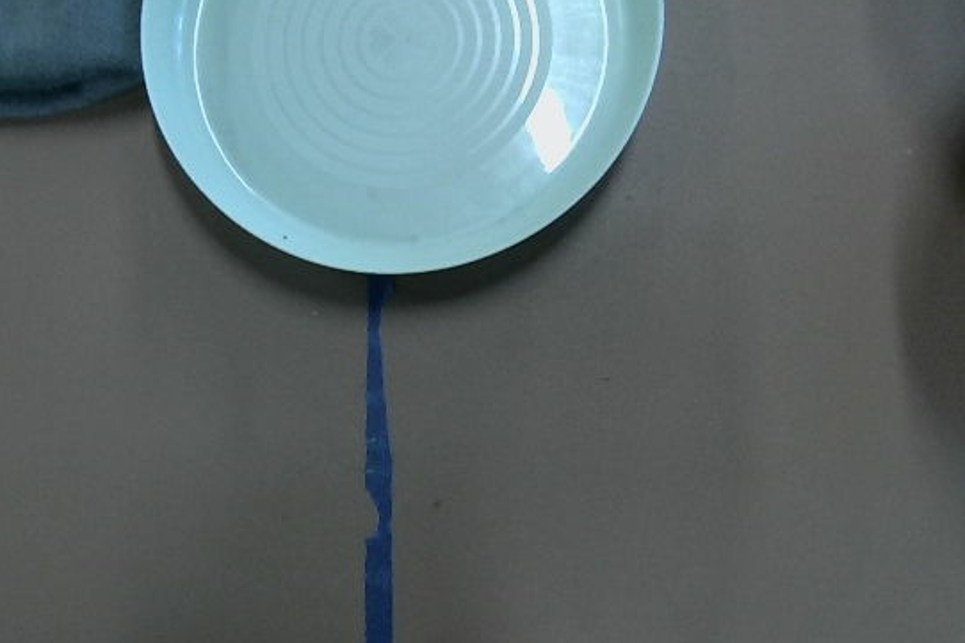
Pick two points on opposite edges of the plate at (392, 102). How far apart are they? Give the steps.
Physical span: about 17.7 cm
Opposite edges: (152, 102), (645, 102)
Span in pixels = 645 - 152 = 493 px
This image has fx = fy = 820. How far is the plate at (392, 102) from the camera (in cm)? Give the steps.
Distance from the camera = focal length * physical span / span in pixels = 820 * 17.7 / 493 = 29.4 cm
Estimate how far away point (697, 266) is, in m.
0.296
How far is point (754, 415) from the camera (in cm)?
28.9
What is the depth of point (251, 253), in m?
0.308
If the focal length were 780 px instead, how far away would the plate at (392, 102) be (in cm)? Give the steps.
Distance from the camera = focal length * physical span / span in pixels = 780 * 17.7 / 493 = 28.0 cm
